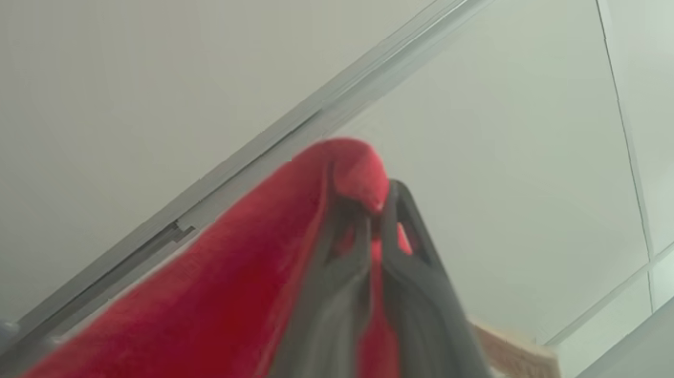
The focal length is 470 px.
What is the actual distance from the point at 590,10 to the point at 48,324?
3.084ft

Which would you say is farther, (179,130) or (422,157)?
(422,157)

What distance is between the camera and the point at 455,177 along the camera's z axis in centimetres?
80.1

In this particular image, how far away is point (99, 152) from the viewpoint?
591mm

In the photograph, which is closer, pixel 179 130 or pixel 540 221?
pixel 179 130

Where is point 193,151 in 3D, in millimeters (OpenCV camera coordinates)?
(-185, -50, 633)

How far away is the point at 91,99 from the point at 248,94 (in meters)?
0.176

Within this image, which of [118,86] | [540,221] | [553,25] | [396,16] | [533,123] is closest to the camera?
[118,86]

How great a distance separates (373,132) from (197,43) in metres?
0.271

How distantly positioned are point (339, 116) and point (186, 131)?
20.6 centimetres

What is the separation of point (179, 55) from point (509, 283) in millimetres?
820

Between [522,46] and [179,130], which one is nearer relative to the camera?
[179,130]

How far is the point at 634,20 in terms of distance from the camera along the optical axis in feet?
2.375

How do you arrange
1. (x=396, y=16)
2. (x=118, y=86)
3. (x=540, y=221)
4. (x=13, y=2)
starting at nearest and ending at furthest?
(x=13, y=2), (x=118, y=86), (x=396, y=16), (x=540, y=221)

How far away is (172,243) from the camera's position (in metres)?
0.711

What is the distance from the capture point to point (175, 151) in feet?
2.050

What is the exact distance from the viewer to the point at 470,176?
31.94 inches

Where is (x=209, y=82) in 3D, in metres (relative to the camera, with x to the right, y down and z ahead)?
(-0.155, -0.131, 0.588)

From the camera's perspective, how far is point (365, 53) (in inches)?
25.04

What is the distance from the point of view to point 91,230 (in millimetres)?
647

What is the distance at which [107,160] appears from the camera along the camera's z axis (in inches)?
23.65

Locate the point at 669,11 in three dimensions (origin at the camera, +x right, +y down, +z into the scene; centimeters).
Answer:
(57.4, -30.6, 73.6)

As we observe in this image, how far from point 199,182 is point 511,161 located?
1.733 ft
